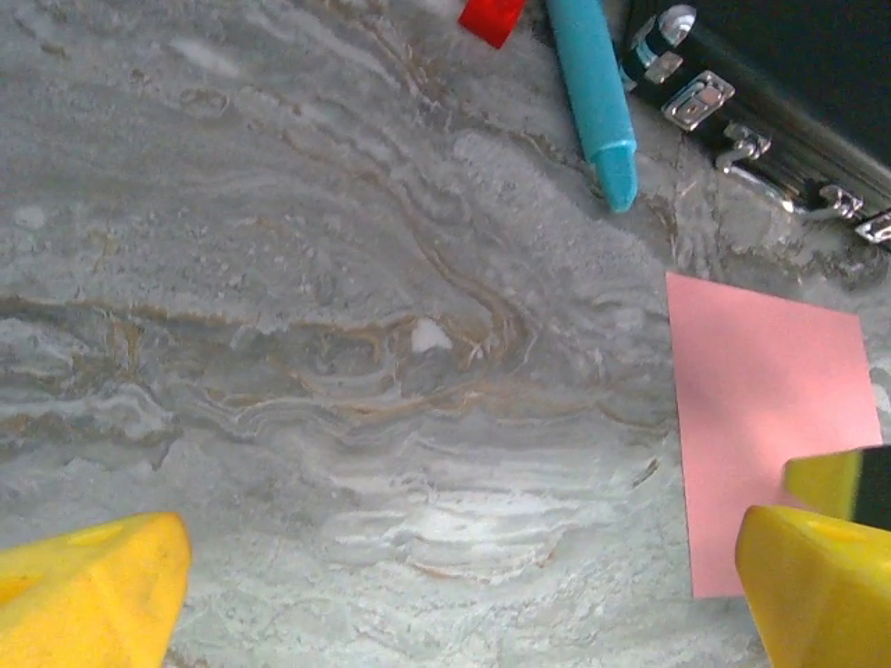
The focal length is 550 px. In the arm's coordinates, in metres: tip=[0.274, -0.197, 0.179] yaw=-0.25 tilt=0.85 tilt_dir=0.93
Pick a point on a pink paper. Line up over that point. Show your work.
Pink paper: pixel (771, 369)
Going straight down, the gripper lands at: (309, 525)
Offset right in the image ~ 0.305 m
Offset up in the image ~ 0.100 m
Image right, in the arm's axes = (cos(yaw), sin(yaw)) = (cos(-0.25), sin(-0.25)) = (0.969, -0.247)
Image up, in the arm's axes = (-sin(yaw), cos(yaw)) = (0.247, 0.969)
Move = offset right * image right + offset up * image up = 0.305 * (0.969, -0.247) + 0.100 * (0.247, 0.969) = (0.320, 0.022) m
Target = tip + move = (0.274, -0.197) + (0.320, 0.022) = (0.594, -0.175) m
Distance to move = sqrt(0.320**2 + 0.022**2) = 0.321 m
Lined up to begin with (within 0.02 m)? 0.321 >= 0.02, so no
